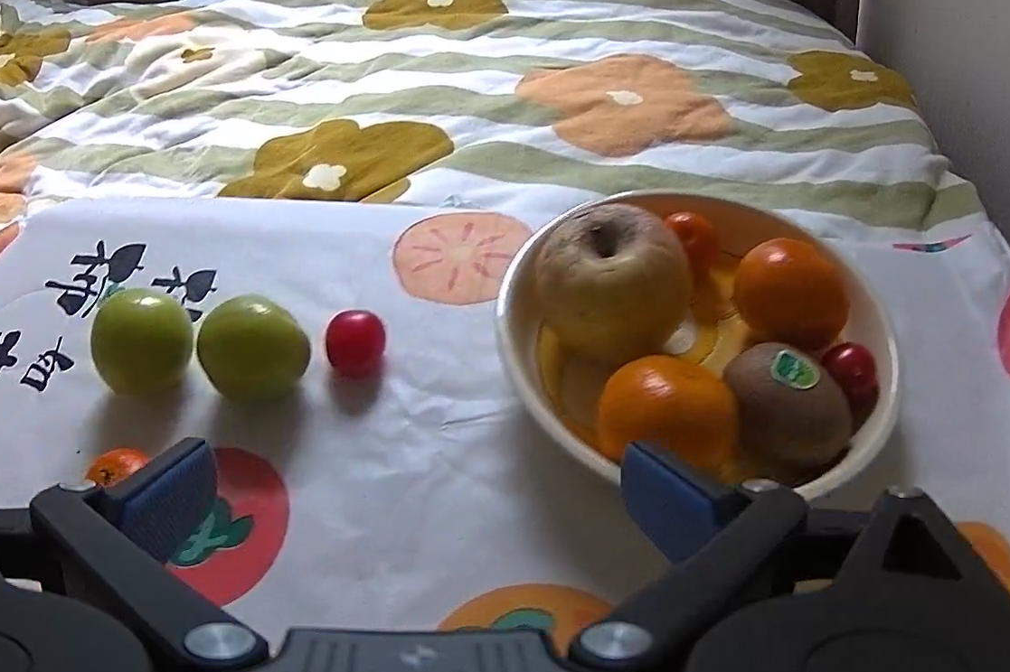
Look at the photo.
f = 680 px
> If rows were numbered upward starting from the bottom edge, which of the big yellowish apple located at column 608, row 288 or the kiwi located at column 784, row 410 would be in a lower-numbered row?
the kiwi
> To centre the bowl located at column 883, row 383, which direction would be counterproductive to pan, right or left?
left
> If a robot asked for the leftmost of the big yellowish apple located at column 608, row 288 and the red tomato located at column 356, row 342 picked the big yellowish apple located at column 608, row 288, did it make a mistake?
yes
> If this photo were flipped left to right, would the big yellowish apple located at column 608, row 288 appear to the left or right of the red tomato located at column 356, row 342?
left
